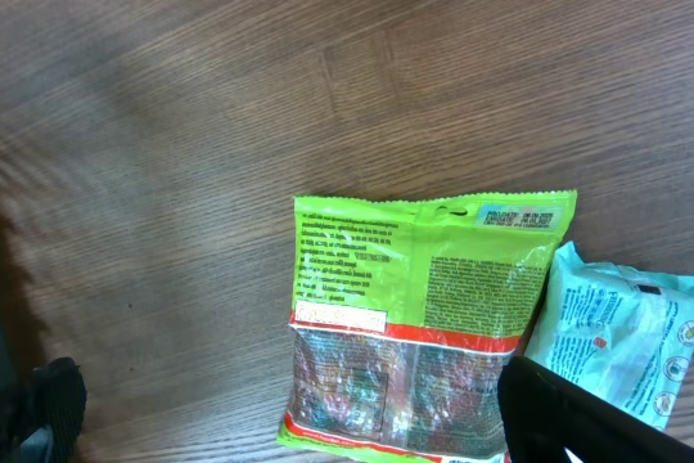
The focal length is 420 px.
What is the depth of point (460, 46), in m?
0.231
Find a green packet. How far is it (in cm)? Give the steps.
Pixel: (422, 320)
Edge pixels: (290, 313), (525, 330)
Span in pixels = √((525 − 290)² + (330 − 313)²) = 236 px
Actual span ≈ 12.4 cm
Distance from the camera = focal length × actual span / span in pixels = 420 × 12.4 / 236 = 22.1 cm
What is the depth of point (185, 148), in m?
0.259
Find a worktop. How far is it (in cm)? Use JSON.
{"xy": [139, 153], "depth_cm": 26.4}
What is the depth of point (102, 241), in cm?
27.5
